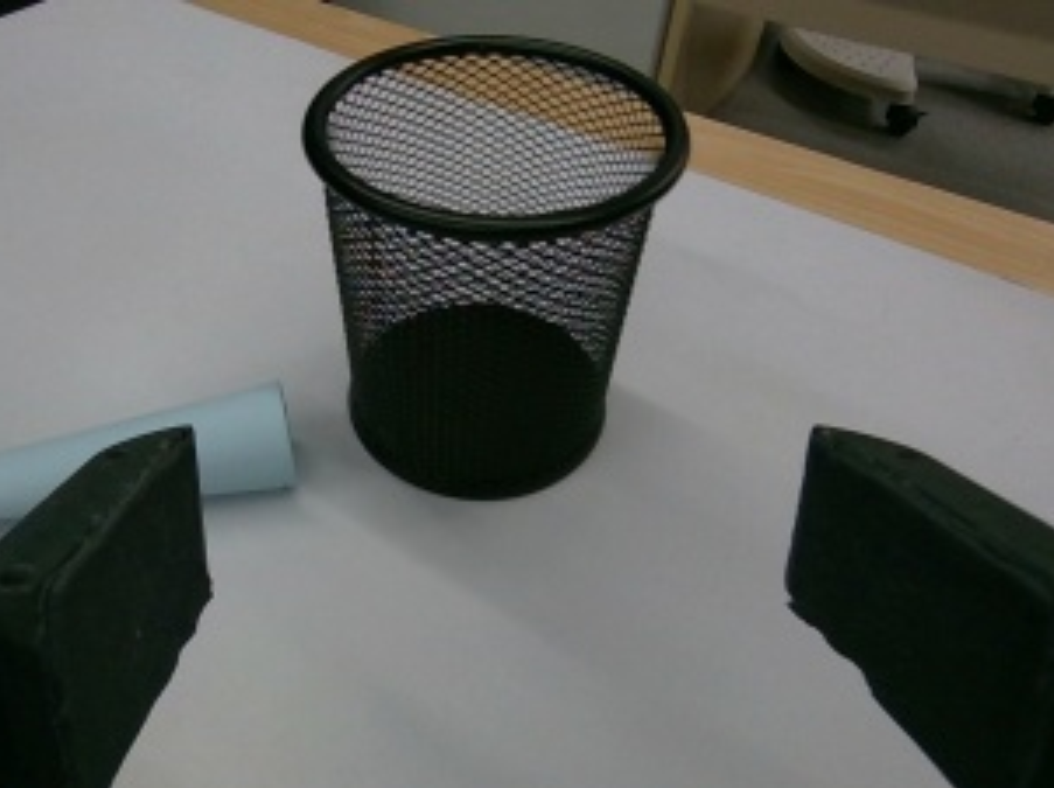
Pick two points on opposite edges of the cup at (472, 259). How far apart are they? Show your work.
Physical size ≈ 7.7 cm
Edge pixels: (328, 213), (625, 308)
Size in the image = √((625 − 328)² + (308 − 213)²) = 312 px
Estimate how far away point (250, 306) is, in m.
0.283
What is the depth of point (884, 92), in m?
1.577
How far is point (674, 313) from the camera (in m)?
0.282
